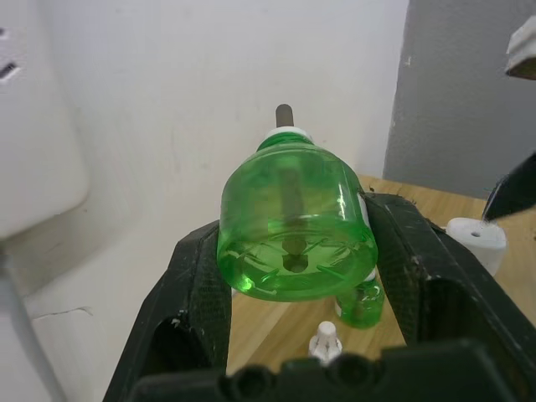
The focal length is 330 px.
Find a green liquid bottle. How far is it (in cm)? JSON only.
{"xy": [293, 230], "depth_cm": 7.7}
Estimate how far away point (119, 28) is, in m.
0.192
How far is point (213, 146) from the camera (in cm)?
29.1
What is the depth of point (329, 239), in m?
0.081
